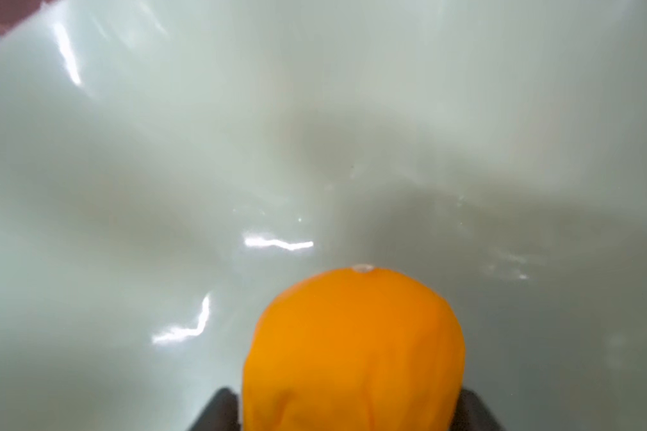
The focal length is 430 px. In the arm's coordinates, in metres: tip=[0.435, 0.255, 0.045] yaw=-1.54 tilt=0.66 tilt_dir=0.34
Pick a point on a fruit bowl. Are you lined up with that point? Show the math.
Fruit bowl: pixel (339, 41)
Where the gripper would land if it went straight down: (334, 408)
Error right in the picture: about 0.006 m
Error up in the picture: about 0.070 m
Picture right, in the arm's axes = (cos(yaw), sin(yaw)) = (cos(-1.54), sin(-1.54)) = (0.031, -1.000)
Picture up, in the arm's axes = (-sin(yaw), cos(yaw)) = (1.000, 0.031)
Move = error right * picture right + error up * picture up = 0.006 * (0.031, -1.000) + 0.070 * (1.000, 0.031) = (0.070, -0.004) m
Goal = tip + move = (0.435, 0.255) + (0.070, -0.004) = (0.505, 0.251) m
Distance to move = sqrt(0.070^2 + (-0.004)^2) = 0.070 m
Lined up (within 0.02 m)? 0.070 >= 0.02, so no
